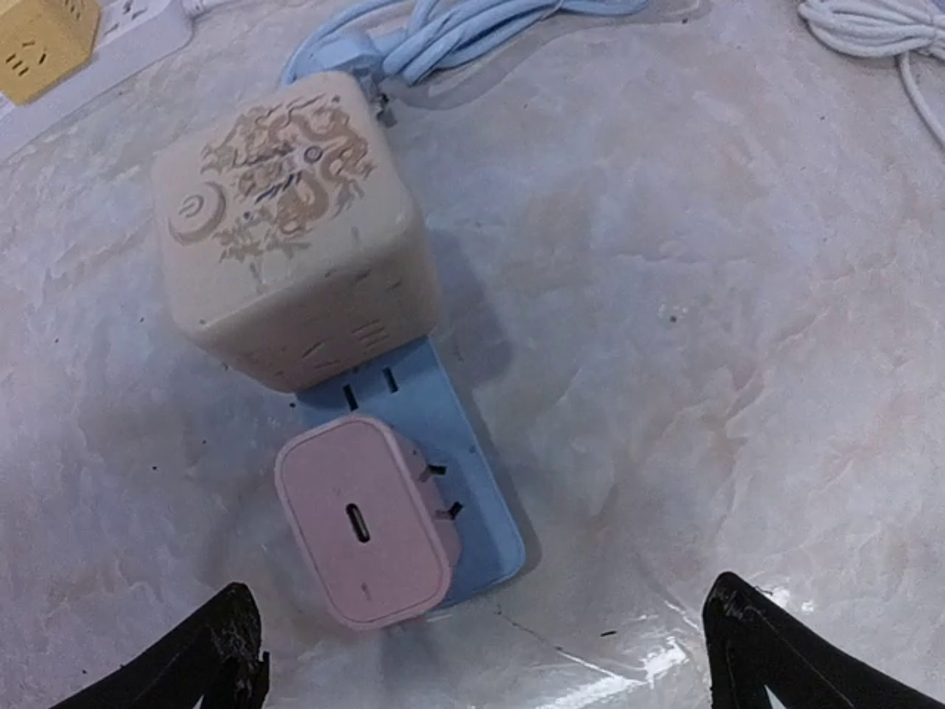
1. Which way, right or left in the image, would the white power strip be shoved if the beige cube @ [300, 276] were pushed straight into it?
left
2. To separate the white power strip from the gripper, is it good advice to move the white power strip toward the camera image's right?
no
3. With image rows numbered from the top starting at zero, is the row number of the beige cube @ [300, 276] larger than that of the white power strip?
yes
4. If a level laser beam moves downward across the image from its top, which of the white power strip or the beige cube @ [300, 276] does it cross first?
the white power strip
